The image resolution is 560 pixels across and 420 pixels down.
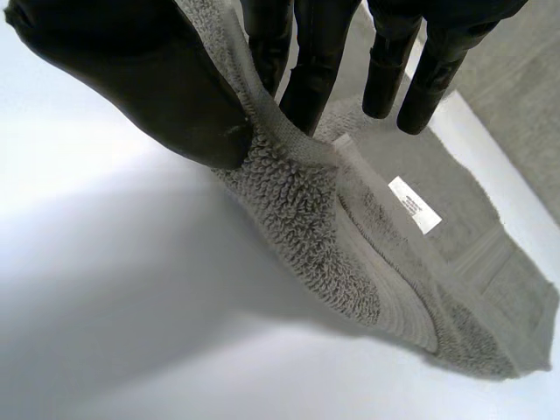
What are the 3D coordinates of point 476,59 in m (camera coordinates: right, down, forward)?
(0.381, -0.281, 0.652)

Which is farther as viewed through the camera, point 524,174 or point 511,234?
point 524,174

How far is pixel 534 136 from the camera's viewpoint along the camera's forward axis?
591 mm

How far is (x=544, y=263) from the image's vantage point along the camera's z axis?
0.435m

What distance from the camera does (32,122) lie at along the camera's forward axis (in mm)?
208

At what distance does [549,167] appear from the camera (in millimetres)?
577

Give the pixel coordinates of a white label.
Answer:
[413, 205]

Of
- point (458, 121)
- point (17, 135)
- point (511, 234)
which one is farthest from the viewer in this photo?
point (458, 121)

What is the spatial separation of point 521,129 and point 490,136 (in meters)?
0.048

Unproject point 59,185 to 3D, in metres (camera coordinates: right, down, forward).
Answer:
(-0.125, -0.012, 0.197)

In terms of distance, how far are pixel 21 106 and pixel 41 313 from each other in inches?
5.12

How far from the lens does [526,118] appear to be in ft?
1.958

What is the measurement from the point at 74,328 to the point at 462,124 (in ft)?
1.949

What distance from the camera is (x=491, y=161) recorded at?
54.1 centimetres

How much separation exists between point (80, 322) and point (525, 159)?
0.701 m

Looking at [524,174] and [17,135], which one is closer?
[17,135]

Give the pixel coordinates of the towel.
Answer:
(306, 201)

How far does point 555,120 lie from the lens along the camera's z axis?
0.567 metres

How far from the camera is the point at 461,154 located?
47.2 centimetres
